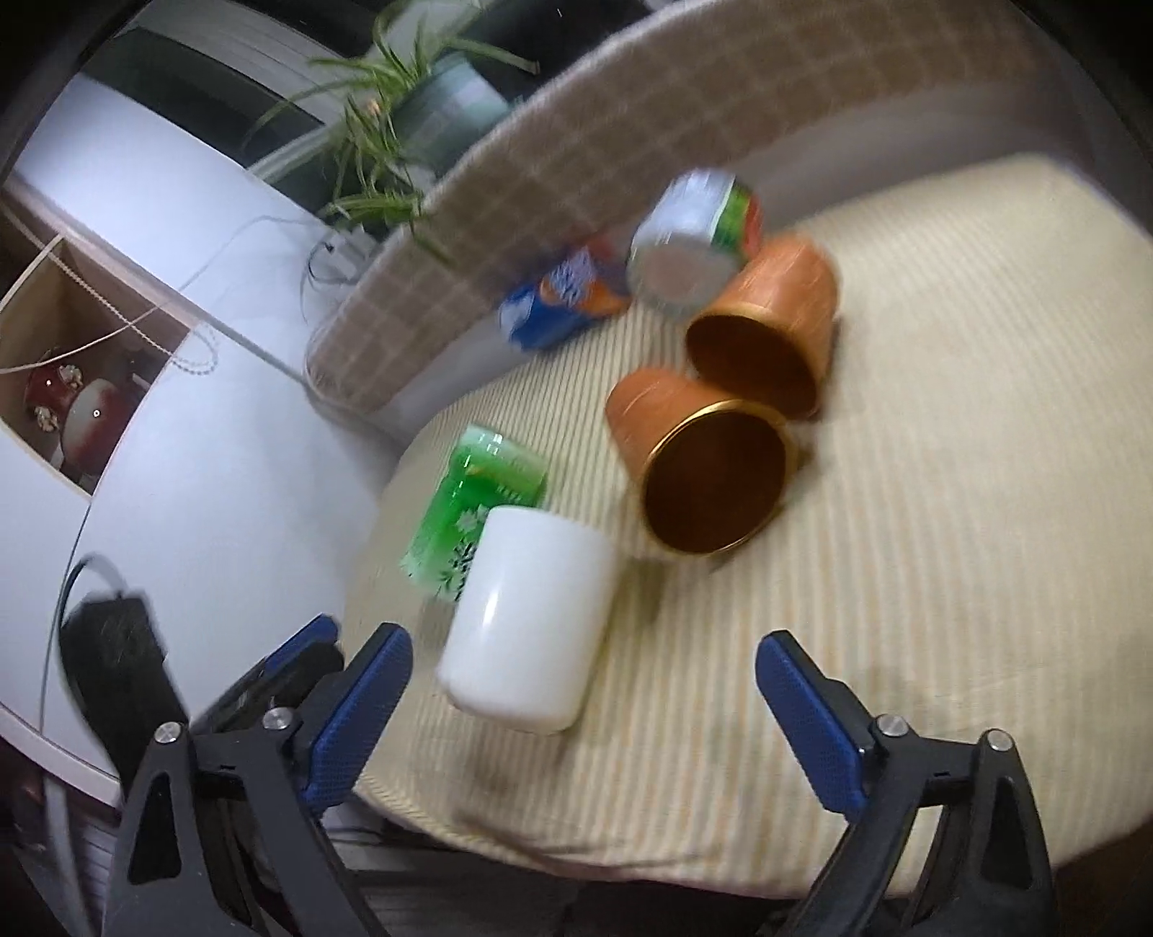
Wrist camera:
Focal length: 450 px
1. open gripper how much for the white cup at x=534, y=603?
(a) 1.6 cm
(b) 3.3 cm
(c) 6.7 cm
c
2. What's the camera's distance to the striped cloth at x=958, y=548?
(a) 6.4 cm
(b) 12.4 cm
b
